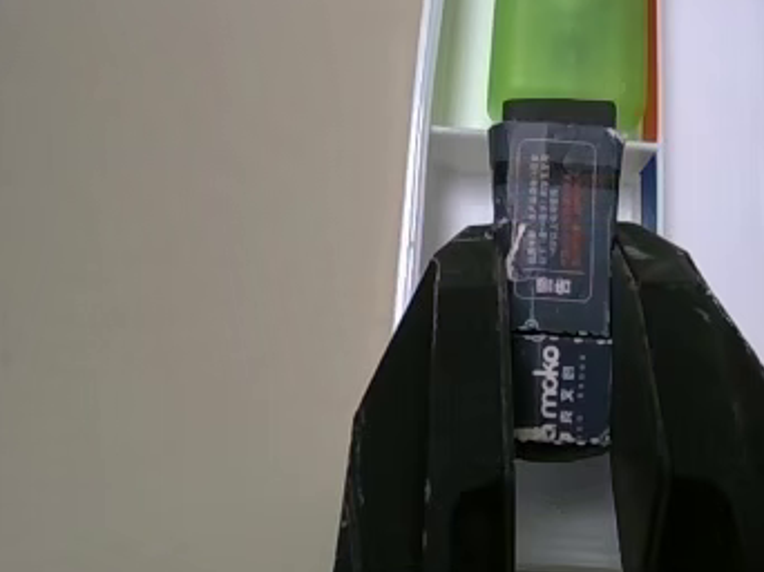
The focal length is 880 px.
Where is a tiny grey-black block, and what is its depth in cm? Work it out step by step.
Pixel: (557, 318)
Endpoints: (557, 101), (557, 452)
Size in the image = 452 - 101 = 351 px
Actual size ≈ 4.2 cm
Depth = focal length × actual size / size in the image = 880 × 4.2 / 351 = 10.5 cm
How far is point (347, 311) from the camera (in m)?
0.140
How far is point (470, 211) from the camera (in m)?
0.142
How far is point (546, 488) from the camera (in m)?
0.130
